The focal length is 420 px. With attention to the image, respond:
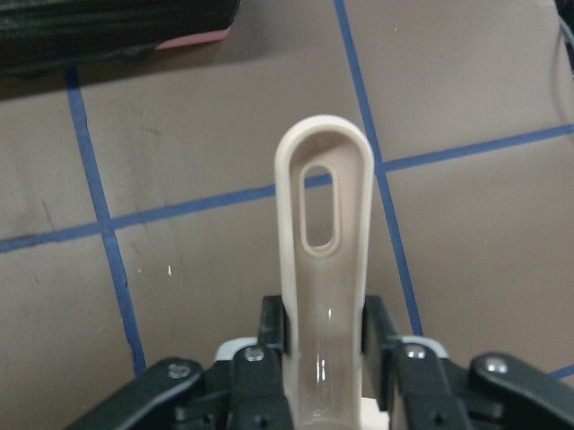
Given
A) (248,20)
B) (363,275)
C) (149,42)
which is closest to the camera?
(363,275)

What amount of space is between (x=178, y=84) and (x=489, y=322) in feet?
1.162

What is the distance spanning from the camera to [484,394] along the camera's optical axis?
0.329 ft

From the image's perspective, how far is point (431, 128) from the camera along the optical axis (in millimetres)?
395

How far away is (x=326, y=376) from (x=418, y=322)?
0.787 ft

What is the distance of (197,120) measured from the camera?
0.352 metres

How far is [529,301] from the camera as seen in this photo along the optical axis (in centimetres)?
40.6

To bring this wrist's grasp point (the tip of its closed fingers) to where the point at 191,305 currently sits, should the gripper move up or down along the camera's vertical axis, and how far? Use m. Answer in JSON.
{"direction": "down", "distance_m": 0.036}

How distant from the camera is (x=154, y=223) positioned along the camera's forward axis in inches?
13.39

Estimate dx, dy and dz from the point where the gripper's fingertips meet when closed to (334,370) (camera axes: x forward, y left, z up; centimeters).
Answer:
(0.5, -0.5, -2.3)

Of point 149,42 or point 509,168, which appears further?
point 509,168

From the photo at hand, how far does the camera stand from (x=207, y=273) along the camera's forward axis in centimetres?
34.6

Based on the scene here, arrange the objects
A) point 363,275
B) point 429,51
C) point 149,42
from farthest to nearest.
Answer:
point 429,51 → point 149,42 → point 363,275

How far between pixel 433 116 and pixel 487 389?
337mm

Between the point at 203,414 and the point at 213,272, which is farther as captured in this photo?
the point at 213,272

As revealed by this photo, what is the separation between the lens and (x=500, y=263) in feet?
1.318

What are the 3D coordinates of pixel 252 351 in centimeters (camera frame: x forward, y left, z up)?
(11.0, 1.1, -3.6)

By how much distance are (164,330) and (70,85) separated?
0.210 metres

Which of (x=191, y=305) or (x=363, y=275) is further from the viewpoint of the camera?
(x=191, y=305)

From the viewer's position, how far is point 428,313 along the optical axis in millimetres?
384

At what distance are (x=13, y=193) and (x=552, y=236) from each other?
482mm

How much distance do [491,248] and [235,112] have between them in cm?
27.0

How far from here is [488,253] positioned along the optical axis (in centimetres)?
39.9

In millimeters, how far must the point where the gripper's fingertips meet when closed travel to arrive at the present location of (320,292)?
10

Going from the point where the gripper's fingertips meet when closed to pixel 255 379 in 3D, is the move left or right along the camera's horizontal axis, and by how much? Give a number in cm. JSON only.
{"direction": "left", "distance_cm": 2.0}

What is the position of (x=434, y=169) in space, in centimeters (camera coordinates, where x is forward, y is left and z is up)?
(39.3, -13.2, 4.2)

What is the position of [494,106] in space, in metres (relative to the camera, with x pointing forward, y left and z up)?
(0.411, -0.197, 0.106)
